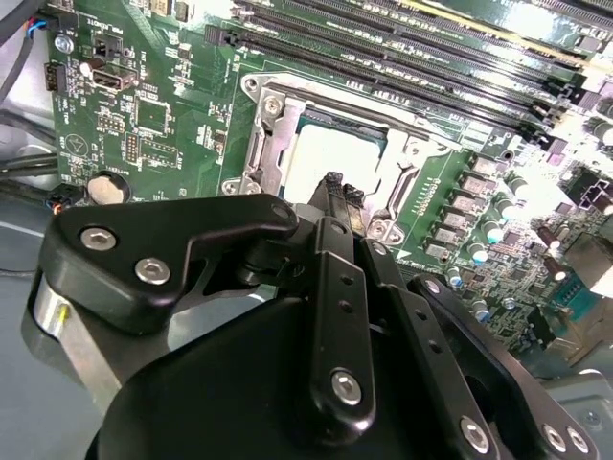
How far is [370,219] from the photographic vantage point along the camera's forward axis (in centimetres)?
19.9

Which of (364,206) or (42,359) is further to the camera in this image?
(364,206)

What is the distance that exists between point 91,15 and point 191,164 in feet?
0.253

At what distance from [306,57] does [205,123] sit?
5.9cm

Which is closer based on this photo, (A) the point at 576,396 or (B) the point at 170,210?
(B) the point at 170,210

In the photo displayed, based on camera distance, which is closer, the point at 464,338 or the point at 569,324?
the point at 464,338

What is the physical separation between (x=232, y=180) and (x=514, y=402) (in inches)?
6.23

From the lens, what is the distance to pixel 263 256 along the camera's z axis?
0.107m

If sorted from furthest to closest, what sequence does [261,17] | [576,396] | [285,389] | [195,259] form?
[576,396], [261,17], [195,259], [285,389]

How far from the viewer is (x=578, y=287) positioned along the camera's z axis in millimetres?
208

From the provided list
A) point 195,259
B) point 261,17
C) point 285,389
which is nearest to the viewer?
point 285,389

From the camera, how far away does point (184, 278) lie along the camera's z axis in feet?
0.243

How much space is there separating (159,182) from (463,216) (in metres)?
0.162

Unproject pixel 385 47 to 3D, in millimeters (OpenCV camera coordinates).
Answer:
(34, -76, 158)

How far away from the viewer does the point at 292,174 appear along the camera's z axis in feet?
0.618

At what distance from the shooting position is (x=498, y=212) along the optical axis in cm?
19.2

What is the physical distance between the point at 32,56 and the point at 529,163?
25.3 centimetres

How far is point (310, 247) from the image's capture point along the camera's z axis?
0.363 ft

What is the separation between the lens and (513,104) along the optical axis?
165 mm

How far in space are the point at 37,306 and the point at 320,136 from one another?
13.2cm

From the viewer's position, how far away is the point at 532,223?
0.650ft

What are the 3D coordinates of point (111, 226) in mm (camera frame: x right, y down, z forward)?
(-39, 0, 76)

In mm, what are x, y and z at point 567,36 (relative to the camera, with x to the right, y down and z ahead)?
(105, -77, 151)
